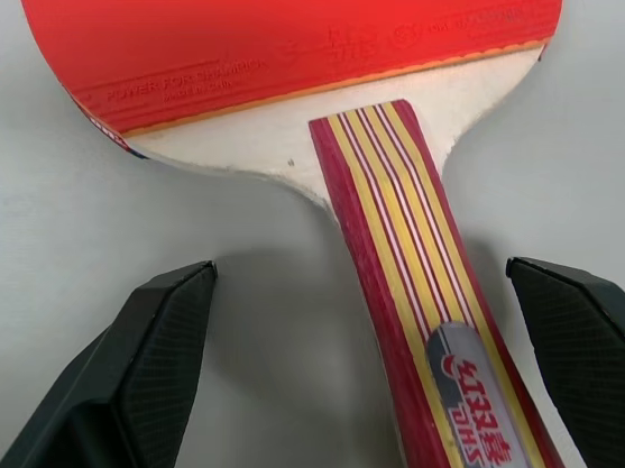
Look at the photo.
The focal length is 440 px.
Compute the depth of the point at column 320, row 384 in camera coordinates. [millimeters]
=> Approximately 100 mm
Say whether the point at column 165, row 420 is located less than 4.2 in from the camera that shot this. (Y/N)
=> Y
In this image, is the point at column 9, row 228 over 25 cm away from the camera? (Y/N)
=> N
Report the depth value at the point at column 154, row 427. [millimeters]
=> Approximately 68 mm
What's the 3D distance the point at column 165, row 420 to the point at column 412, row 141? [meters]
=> Approximately 0.077 m
